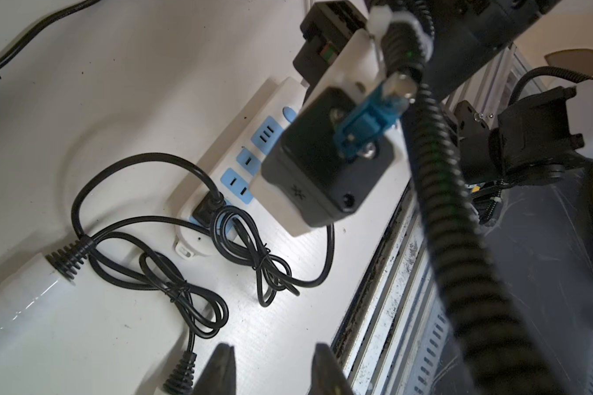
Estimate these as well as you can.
Input: whats the distance gripper tips -> the white power strip at (235, 168)
[A] 18.7cm
[B] 11.2cm
[C] 31.2cm
Output: [A]
